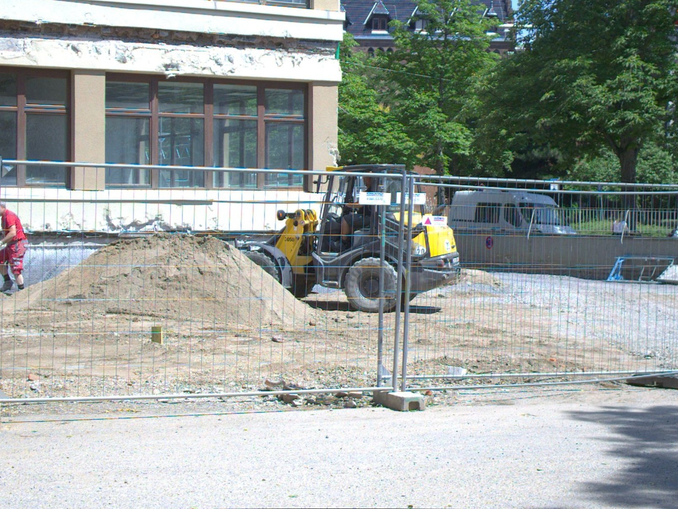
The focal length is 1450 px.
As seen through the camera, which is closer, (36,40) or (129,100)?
(36,40)

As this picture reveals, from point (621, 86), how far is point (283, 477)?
38.4 meters

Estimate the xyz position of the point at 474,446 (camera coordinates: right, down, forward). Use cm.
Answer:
(99, 138, 1055)

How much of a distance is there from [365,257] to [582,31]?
21.6m

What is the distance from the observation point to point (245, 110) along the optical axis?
109 ft

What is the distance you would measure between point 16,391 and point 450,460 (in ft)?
14.7

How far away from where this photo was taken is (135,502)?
839cm

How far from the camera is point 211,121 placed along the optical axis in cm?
3942

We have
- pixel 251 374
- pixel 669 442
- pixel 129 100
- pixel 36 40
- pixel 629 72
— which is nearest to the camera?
pixel 669 442

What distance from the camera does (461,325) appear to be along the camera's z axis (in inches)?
872

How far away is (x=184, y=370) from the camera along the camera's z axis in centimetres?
1501

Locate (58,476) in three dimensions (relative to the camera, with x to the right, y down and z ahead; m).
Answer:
(-1.78, 1.40, 9.21)

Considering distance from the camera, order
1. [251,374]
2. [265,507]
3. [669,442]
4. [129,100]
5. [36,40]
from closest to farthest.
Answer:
[265,507] < [669,442] < [251,374] < [36,40] < [129,100]

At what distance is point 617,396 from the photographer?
1374 centimetres

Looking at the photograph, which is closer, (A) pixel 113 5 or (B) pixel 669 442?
(B) pixel 669 442

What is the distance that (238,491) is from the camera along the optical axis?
871cm

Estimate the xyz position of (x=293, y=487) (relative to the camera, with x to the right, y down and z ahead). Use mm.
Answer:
(-280, 1422, 8922)

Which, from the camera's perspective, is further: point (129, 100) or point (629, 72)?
point (629, 72)

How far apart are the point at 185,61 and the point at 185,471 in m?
23.5

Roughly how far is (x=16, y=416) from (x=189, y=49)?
2145cm

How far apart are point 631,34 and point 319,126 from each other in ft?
47.1

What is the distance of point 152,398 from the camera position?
12.8m

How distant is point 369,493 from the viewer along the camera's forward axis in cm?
871
